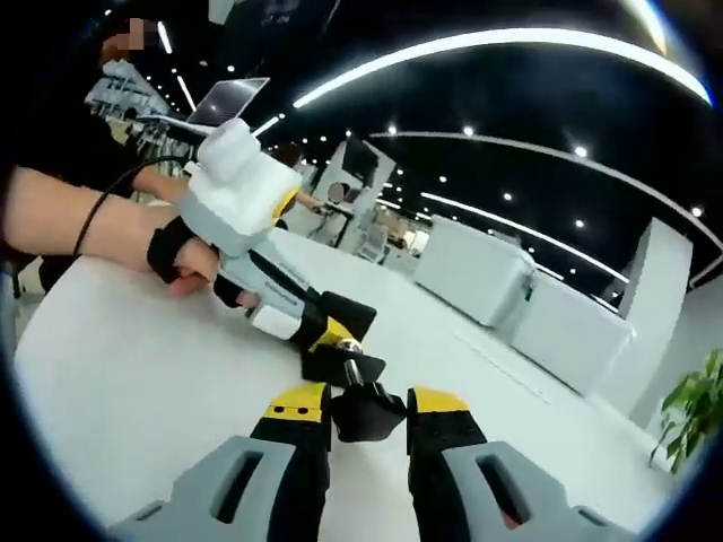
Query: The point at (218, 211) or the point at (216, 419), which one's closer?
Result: point at (216, 419)
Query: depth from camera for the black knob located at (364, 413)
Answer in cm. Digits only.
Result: 9.7
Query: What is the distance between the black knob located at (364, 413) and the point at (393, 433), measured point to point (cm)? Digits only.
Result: 6.2
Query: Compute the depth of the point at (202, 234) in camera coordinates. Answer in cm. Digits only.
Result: 11.5
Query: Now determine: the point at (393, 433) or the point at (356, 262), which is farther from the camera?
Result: point at (356, 262)
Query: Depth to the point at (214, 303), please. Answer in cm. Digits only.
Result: 16.8
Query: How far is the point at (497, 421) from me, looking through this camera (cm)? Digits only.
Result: 19.6
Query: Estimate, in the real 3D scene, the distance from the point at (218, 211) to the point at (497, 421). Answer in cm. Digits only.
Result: 31.1
